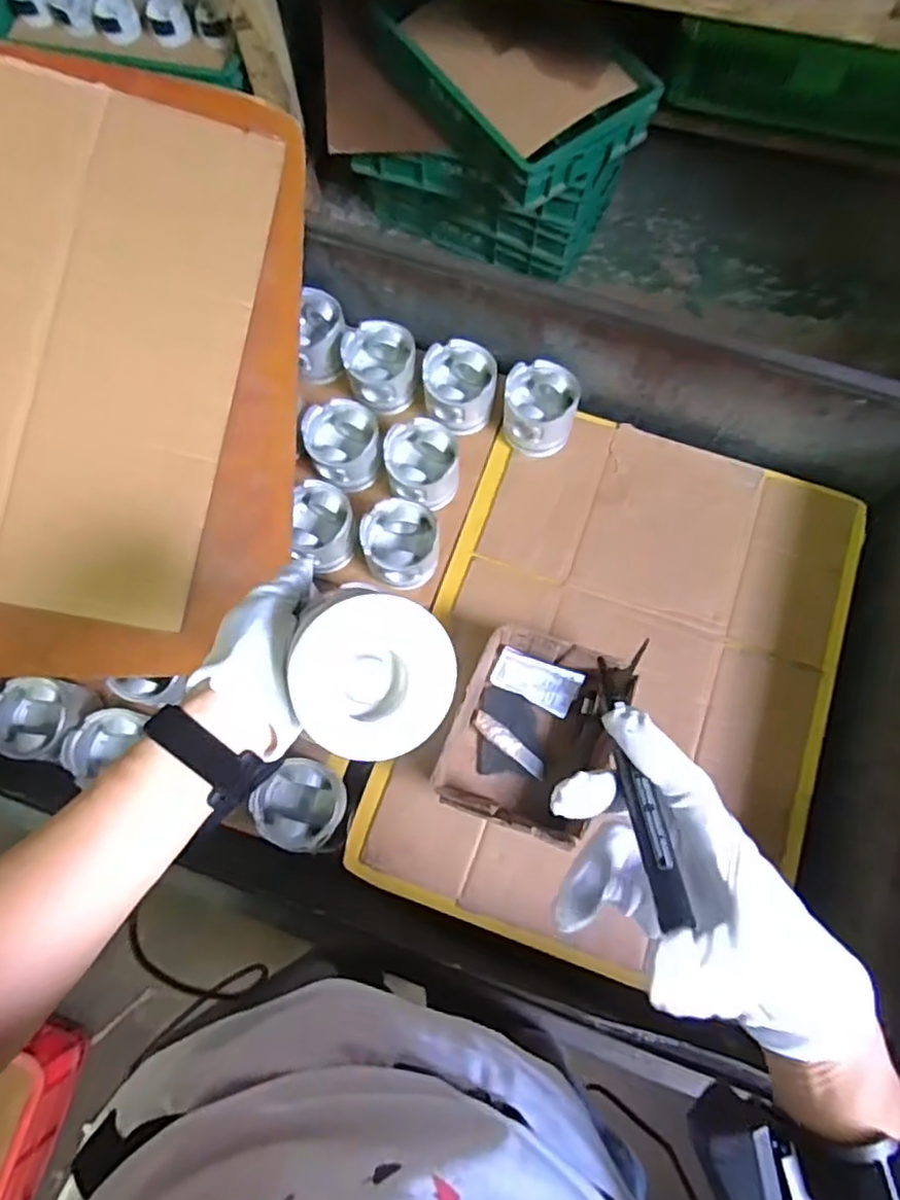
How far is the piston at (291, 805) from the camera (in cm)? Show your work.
Endpoints: (247, 805), (347, 805)
True size ≈ 11.1 cm
Size in pixels = 347 - 247 = 100 px
Focal length ≈ 680 px
Distance = focal length × true size / size in pixels = 680 × 11.1 / 100 = 75.5 cm
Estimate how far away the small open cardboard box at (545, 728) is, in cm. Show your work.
Endpoints: (570, 643), (504, 824)
True size ≈ 21.5 cm
Size in pixels = √((570 - 504)² + (824 - 643)²) = 193 px
Distance = focal length × true size / size in pixels = 680 × 21.5 / 193 = 75.8 cm
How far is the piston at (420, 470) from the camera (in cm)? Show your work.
Endpoints: (430, 418), (430, 510)
True size ≈ 11.4 cm
Size in pixels = 510 - 418 = 92 px
Distance = focal length × true size / size in pixels = 680 × 11.4 / 92 = 84.3 cm
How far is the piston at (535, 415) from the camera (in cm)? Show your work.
Endpoints: (539, 359), (539, 458)
True size ≈ 12.9 cm
Size in pixels = 458 - 359 = 99 px
Distance = focal length × true size / size in pixels = 680 × 12.9 / 99 = 88.6 cm
